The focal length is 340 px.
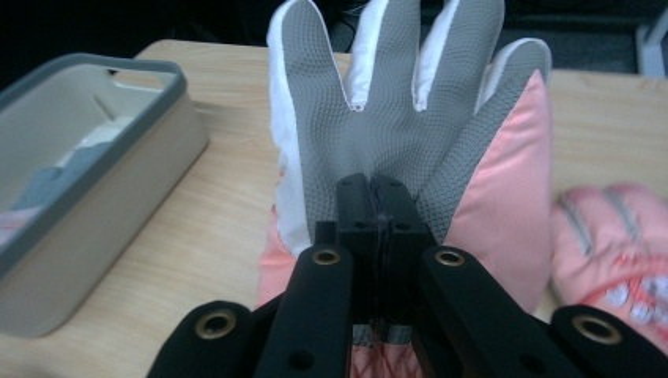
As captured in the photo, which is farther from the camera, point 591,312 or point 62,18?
point 62,18

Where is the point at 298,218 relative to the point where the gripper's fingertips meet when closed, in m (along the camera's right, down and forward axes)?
(-0.020, 0.003, 0.001)

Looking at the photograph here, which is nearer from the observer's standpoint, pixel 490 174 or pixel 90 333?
pixel 490 174

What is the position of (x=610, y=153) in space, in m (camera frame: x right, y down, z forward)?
(0.249, -0.031, 0.305)

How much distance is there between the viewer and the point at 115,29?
3.696 ft

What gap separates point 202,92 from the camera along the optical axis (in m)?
0.464

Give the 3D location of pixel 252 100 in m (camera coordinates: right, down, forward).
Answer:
(-0.103, -0.113, 0.437)

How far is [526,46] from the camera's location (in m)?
0.120

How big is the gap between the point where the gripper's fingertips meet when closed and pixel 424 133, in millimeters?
41

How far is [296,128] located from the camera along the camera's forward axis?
0.120 m

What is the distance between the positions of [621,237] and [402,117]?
0.186 metres

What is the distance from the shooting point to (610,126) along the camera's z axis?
324 millimetres

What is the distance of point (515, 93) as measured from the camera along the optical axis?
10.9 cm

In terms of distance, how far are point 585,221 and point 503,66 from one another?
0.552ft

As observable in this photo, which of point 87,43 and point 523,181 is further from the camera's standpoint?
point 87,43

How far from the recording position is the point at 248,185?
345 mm

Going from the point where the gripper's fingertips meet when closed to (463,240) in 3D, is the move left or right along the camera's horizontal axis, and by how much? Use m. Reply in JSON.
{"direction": "right", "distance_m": 0.029}

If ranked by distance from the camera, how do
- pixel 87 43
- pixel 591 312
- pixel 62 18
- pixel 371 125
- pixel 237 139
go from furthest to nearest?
pixel 87 43 > pixel 62 18 > pixel 237 139 > pixel 371 125 > pixel 591 312

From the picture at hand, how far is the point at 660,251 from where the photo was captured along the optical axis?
19.8 cm

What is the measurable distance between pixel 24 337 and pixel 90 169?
144 millimetres

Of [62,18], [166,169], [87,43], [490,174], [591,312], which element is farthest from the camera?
[87,43]

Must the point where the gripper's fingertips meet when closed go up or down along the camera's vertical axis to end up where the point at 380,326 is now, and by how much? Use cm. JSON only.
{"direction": "down", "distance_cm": 2.8}

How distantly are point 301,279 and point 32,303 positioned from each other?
0.963ft

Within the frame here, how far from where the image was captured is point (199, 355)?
0.050m

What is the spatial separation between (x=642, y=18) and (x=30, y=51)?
214.5 centimetres

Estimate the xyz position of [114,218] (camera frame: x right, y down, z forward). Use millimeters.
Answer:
(-190, 26, 295)

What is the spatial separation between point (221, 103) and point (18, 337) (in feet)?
1.002
